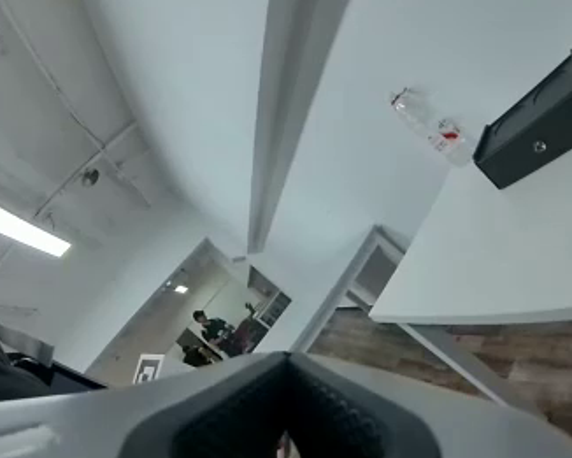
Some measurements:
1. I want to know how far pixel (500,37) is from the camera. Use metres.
~0.430 metres.
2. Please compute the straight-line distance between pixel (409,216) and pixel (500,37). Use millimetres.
~804 millimetres.
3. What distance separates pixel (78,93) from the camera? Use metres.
~1.695 metres.
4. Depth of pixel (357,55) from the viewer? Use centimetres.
~72.8 centimetres.
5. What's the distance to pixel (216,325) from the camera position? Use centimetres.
~412.7 centimetres.
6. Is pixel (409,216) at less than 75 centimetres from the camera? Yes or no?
No.
